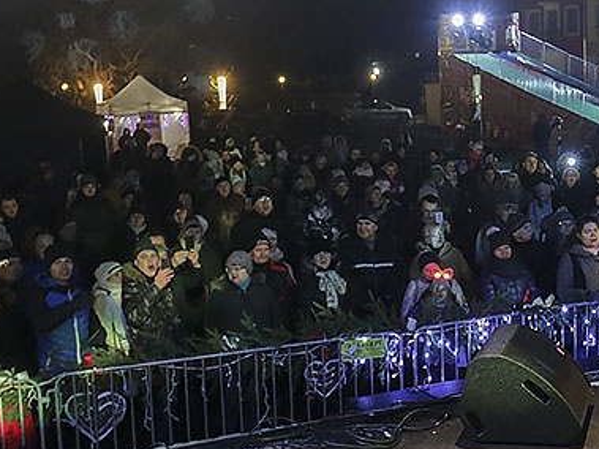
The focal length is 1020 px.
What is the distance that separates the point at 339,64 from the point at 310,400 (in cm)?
4836

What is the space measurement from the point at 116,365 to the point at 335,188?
7.75 meters

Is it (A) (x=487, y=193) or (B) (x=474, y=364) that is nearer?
(B) (x=474, y=364)

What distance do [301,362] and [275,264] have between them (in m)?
1.84

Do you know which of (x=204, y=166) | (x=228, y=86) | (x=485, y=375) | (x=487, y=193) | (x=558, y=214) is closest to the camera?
(x=485, y=375)

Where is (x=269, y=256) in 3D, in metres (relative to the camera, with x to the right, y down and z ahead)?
(-0.27, 0.30, 9.62)

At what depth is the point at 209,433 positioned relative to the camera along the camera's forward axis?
7.62 metres

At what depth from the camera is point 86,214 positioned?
11915 mm

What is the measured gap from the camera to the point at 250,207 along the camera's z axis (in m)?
13.0

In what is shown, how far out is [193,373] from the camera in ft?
25.6

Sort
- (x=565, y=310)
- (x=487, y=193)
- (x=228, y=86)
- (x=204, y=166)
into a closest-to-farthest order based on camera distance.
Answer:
(x=565, y=310) < (x=487, y=193) < (x=204, y=166) < (x=228, y=86)

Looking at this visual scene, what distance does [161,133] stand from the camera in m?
24.3

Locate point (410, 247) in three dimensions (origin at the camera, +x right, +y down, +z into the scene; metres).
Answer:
(1.30, 0.27, 11.87)

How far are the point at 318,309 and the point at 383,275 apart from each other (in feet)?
5.65

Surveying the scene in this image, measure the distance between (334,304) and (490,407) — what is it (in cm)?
288

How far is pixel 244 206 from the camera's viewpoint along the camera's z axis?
1324 cm

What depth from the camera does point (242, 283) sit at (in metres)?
8.83

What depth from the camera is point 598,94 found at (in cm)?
3087

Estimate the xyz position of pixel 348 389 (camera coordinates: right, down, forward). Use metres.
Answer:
(0.40, 1.32, 8.13)

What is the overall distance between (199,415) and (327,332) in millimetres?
1168

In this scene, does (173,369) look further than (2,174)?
No

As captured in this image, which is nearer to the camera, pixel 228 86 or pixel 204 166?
pixel 204 166

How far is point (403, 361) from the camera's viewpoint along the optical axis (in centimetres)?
817
